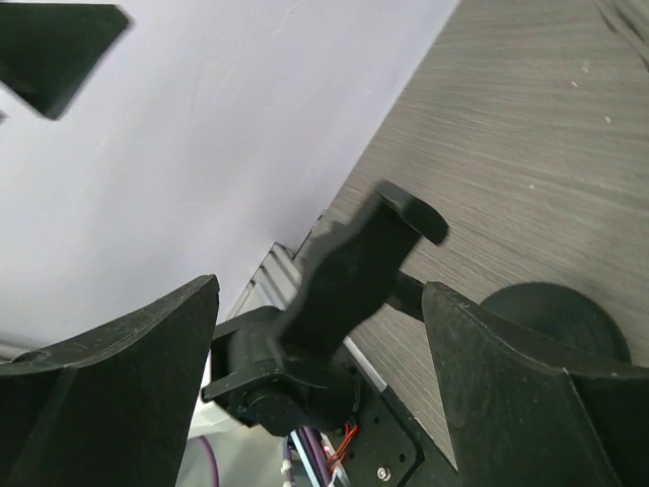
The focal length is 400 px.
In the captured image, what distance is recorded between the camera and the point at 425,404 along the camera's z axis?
12.91 inches

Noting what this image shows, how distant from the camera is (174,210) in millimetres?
563

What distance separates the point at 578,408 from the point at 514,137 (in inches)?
14.31

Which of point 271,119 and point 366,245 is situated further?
point 271,119

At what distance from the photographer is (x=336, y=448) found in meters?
0.365

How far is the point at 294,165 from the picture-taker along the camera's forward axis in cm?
60.9

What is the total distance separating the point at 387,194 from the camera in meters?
0.137

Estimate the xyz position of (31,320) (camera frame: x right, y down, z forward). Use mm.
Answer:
(-407, 107, 543)

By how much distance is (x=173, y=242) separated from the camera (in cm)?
58.0

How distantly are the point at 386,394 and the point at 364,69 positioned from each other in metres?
0.462

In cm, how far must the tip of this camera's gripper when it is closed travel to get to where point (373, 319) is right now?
27.5

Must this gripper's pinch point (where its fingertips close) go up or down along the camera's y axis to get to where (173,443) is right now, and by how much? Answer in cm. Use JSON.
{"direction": "down", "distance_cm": 3.8}

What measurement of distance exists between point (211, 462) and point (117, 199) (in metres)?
0.374

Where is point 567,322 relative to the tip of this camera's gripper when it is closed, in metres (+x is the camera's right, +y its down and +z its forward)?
(0.160, 0.033, 0.107)

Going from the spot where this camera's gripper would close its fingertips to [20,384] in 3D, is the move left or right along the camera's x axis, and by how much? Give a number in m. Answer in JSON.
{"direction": "left", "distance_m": 0.040}

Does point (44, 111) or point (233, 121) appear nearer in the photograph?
point (44, 111)

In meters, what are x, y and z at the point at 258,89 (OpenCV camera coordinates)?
(-0.093, -0.211, 0.545)

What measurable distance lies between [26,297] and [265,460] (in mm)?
385

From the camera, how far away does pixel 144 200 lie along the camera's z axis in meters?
0.540

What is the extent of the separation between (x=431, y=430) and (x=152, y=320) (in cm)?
28.1

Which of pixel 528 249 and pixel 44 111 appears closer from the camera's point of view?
pixel 44 111

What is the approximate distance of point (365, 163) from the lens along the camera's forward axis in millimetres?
546

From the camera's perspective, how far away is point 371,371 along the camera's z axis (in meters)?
0.385

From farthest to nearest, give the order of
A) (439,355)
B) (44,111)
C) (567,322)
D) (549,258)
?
(549,258)
(567,322)
(44,111)
(439,355)

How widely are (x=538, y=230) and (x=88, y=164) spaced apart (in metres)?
0.511

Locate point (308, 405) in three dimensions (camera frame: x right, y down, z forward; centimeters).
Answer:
(-1.4, 13.3, 32.4)

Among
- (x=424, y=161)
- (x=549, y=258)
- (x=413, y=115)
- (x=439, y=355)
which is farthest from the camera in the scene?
(x=413, y=115)
